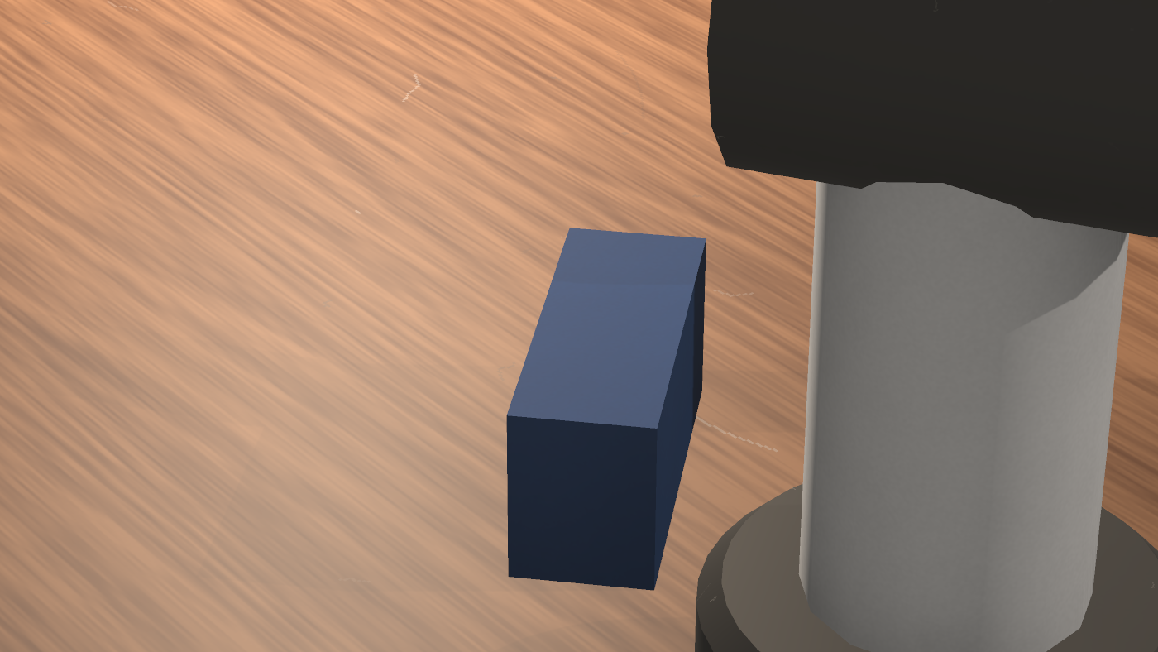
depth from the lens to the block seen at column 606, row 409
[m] 0.565
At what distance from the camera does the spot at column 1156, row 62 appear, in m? 0.431
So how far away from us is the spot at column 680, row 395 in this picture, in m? 0.595
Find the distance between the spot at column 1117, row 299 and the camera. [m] 0.483
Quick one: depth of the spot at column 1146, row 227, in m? 0.452
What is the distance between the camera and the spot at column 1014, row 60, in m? 0.438
